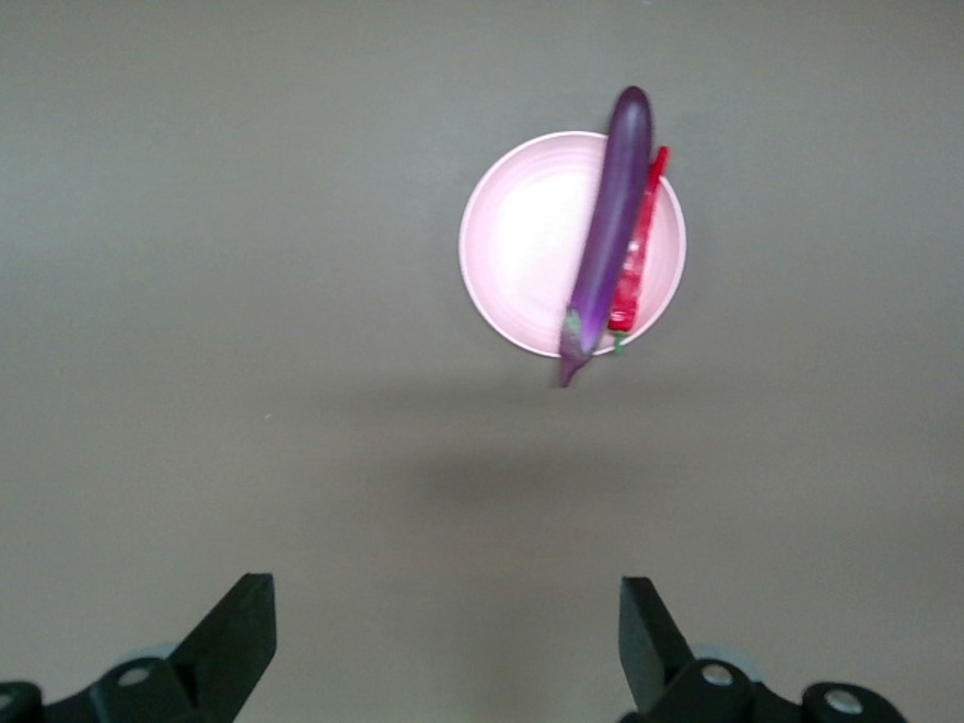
Q1. Compared with 2 inches, is the eggplant narrower? Write 1 for yes and 0 for no.
A1. 1

Q2. Which side of the image should the red chili pepper move toward to become horizontally centred?
A2. left

Q3. Up or down: where is the eggplant in the image relative to the red chili pepper?
A3. up

Q4. i want the red chili pepper seen at (630, 282) where the plate seen at (527, 214) is. how far left/right, up/down and forward/back in camera terms?
A4. left: 3.5 inches, up: 2.5 inches and forward: 0.7 inches

